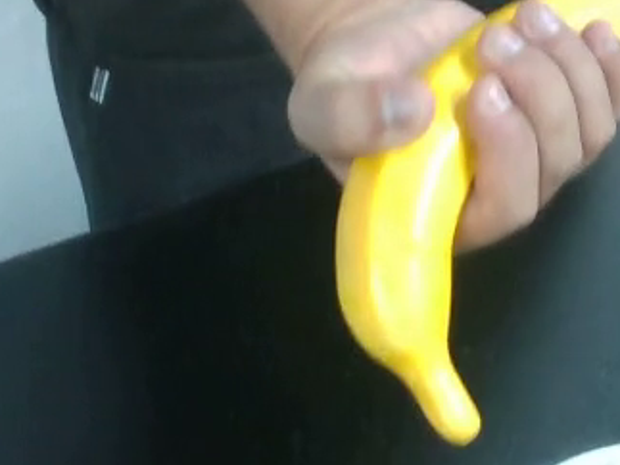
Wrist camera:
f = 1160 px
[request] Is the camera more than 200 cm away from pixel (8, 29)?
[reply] no
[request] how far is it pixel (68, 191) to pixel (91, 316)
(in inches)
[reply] About 20.4 in, straight-line.
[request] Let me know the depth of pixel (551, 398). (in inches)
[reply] Looks like 20.7 in.
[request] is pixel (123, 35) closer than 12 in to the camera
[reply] no
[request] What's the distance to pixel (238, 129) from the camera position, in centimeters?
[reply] Roughly 70.4 cm from the viewpoint.
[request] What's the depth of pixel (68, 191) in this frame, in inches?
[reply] About 43.5 in.
